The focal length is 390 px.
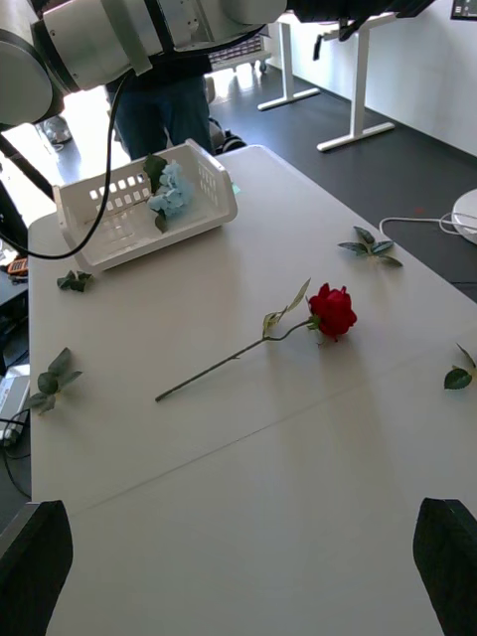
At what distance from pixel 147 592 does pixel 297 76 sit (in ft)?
14.615

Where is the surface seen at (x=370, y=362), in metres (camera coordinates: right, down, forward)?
(0.206, 0.064, 0.587)

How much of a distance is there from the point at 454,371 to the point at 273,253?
15.98 inches

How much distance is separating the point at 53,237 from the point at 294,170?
2.163ft

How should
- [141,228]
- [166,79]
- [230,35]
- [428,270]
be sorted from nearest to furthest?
[230,35] → [428,270] → [141,228] → [166,79]

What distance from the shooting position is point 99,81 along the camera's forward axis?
0.434 metres

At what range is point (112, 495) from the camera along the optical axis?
0.508 metres

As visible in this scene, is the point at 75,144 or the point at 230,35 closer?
the point at 230,35

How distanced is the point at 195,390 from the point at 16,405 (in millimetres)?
1261

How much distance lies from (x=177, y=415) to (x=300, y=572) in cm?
25.9

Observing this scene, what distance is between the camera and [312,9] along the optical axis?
0.391 metres

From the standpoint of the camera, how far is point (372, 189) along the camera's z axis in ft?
7.611

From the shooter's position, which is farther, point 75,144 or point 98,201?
point 75,144

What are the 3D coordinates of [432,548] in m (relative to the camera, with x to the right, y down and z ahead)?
(0.048, 0.055, 0.092)

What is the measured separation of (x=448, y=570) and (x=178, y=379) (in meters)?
0.557

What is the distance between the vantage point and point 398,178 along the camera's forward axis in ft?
7.714

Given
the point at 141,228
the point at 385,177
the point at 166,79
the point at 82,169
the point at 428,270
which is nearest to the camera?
the point at 428,270

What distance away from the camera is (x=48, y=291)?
84.7 cm

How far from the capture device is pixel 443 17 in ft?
7.085

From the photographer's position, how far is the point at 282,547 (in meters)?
0.436

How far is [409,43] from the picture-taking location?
2.438 m

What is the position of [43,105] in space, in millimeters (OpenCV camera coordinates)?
(-208, -233, 422)

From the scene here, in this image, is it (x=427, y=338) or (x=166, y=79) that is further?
(x=166, y=79)
